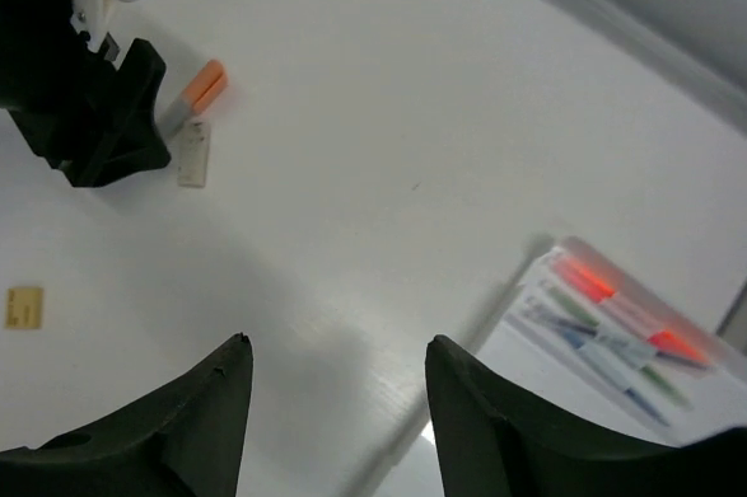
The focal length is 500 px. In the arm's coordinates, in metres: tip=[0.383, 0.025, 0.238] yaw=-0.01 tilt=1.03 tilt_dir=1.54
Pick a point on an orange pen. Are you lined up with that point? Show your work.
Orange pen: at (197, 90)
Going straight down, the gripper lands at: (334, 356)
Error right in the image: about -0.110 m
Error up in the image: about 0.213 m
Image right, in the arm's axes = (cos(yaw), sin(yaw)) = (cos(-0.01), sin(-0.01)) = (1.000, -0.010)
Image up, in the arm's axes = (-sin(yaw), cos(yaw)) = (0.010, 1.000)
Move = error right * image right + error up * image up = -0.110 * (1.000, -0.010) + 0.213 * (0.010, 1.000) = (-0.108, 0.214) m
Target = tip + move = (0.383, 0.025) + (-0.108, 0.214) = (0.275, 0.239) m
Distance to move = sqrt((-0.108)^2 + 0.214^2) = 0.240 m
Lined up (within 0.02 m)? 0.240 >= 0.02, so no
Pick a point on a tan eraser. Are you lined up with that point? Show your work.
Tan eraser: at (23, 308)
Going straight down, the gripper lands at: (334, 356)
Error right in the image: about -0.241 m
Error up in the image: about 0.038 m
Image right, in the arm's axes = (cos(yaw), sin(yaw)) = (cos(-0.01), sin(-0.01)) = (1.000, -0.010)
Image up, in the arm's axes = (-sin(yaw), cos(yaw)) = (0.010, 1.000)
Move = error right * image right + error up * image up = -0.241 * (1.000, -0.010) + 0.038 * (0.010, 1.000) = (-0.241, 0.040) m
Target = tip + move = (0.383, 0.025) + (-0.241, 0.040) = (0.142, 0.065) m
Distance to move = sqrt((-0.241)^2 + 0.040^2) = 0.244 m
Lined up (within 0.02 m)? 0.244 >= 0.02, so no
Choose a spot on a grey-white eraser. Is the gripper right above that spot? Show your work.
Grey-white eraser: at (192, 154)
Going straight down, the gripper lands at: (334, 356)
Error right in the image: about -0.115 m
Error up in the image: about 0.163 m
Image right, in the arm's axes = (cos(yaw), sin(yaw)) = (cos(-0.01), sin(-0.01)) = (1.000, -0.010)
Image up, in the arm's axes = (-sin(yaw), cos(yaw)) = (0.010, 1.000)
Move = error right * image right + error up * image up = -0.115 * (1.000, -0.010) + 0.163 * (0.010, 1.000) = (-0.113, 0.164) m
Target = tip + move = (0.383, 0.025) + (-0.113, 0.164) = (0.270, 0.189) m
Distance to move = sqrt((-0.113)^2 + 0.164^2) = 0.199 m
Lined up (within 0.02 m)? 0.199 >= 0.02, so no
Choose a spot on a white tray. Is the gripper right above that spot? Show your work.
White tray: at (546, 376)
Going straight down, the gripper lands at: (334, 356)
Error right in the image: about 0.168 m
Error up in the image: about -0.017 m
Image right, in the arm's axes = (cos(yaw), sin(yaw)) = (cos(-0.01), sin(-0.01)) = (1.000, -0.010)
Image up, in the arm's axes = (-sin(yaw), cos(yaw)) = (0.010, 1.000)
Move = error right * image right + error up * image up = 0.168 * (1.000, -0.010) + (-0.017) * (0.010, 1.000) = (0.168, -0.019) m
Target = tip + move = (0.383, 0.025) + (0.168, -0.019) = (0.551, 0.006) m
Distance to move = sqrt(0.168^2 + (-0.019)^2) = 0.169 m
Lined up (within 0.02 m)? 0.169 >= 0.02, so no
